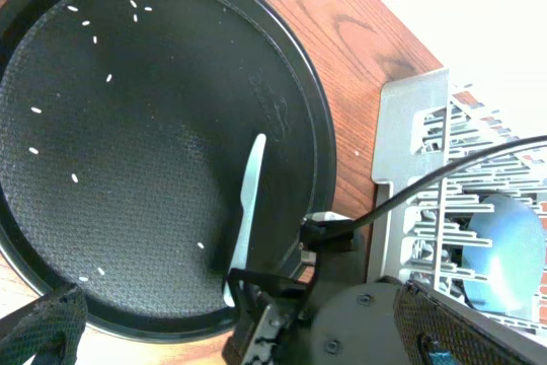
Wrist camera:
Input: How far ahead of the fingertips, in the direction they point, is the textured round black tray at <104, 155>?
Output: About 18.9 centimeters, forward only.
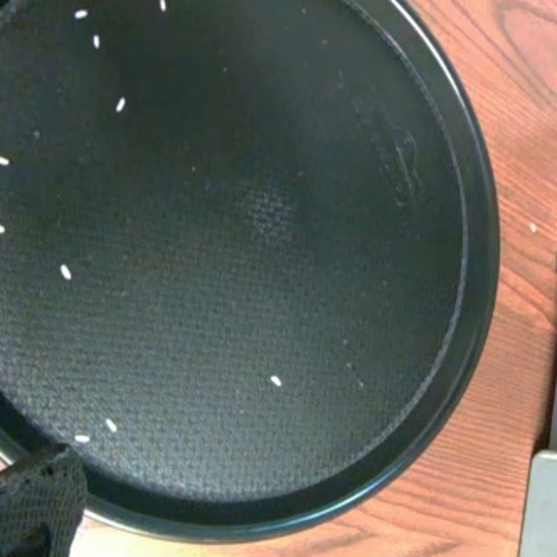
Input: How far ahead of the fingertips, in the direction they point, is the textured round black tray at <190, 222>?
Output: About 21.2 centimeters, forward only.
